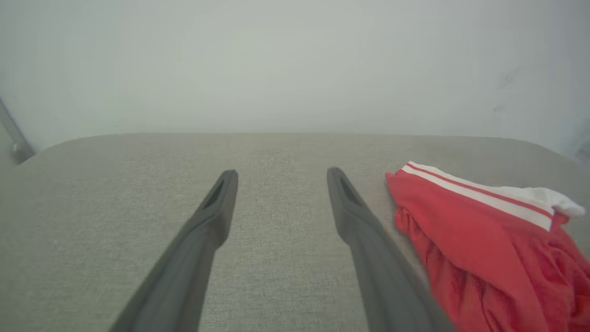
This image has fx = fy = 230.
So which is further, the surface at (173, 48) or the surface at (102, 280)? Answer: The surface at (173, 48).
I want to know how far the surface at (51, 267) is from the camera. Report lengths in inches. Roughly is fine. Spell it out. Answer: Eight inches.
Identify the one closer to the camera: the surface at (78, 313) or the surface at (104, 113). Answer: The surface at (78, 313).
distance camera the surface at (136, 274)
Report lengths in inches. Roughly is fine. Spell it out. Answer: Eight inches.
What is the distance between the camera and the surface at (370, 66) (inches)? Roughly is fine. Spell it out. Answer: Twenty-two inches.
